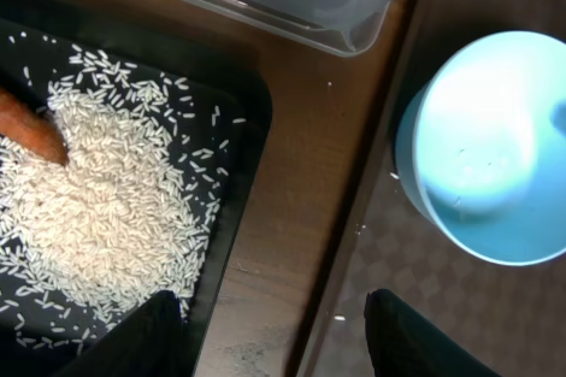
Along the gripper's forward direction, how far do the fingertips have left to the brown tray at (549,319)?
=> 11.8cm
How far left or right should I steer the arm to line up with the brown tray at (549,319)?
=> Right by 18.6cm
